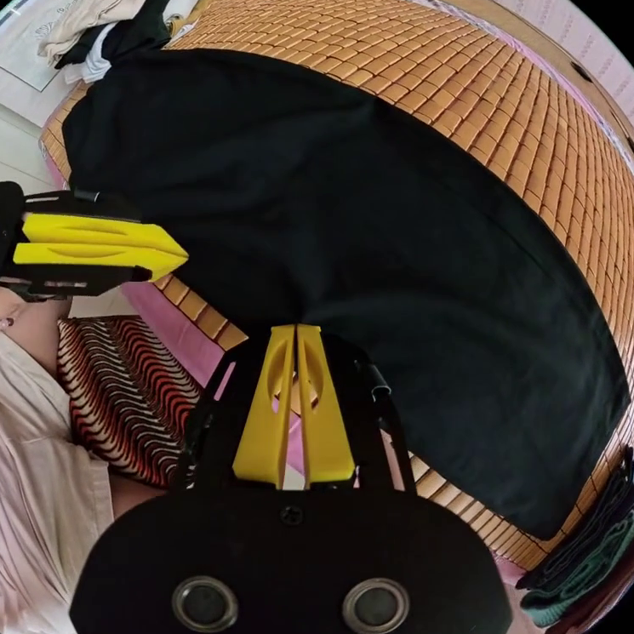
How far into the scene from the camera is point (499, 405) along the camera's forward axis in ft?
0.64

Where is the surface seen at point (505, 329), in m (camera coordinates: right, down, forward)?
(0.188, 0.011, 0.198)

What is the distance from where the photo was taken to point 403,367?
0.670ft

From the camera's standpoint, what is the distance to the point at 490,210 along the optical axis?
19.9cm

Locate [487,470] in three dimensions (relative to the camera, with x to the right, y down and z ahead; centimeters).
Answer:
(19.0, 16.2, 19.1)

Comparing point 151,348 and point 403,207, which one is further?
point 151,348

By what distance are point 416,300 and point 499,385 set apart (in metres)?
0.13

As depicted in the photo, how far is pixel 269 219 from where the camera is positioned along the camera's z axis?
0.693 ft

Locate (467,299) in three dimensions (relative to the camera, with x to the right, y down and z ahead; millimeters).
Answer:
(141, -17, 200)

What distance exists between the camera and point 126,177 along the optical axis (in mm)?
217

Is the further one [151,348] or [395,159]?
[151,348]

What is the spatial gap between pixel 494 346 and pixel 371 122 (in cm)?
26.6

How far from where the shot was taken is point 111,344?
1.106 feet

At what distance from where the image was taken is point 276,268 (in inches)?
8.32

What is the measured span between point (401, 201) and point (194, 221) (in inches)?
8.16

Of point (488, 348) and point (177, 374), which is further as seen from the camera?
point (177, 374)

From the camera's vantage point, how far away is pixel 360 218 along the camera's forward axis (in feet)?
0.68

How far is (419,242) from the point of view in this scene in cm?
20.5

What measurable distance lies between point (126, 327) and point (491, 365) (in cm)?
59.5

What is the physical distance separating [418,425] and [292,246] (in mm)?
200

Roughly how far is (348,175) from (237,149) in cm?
12.1
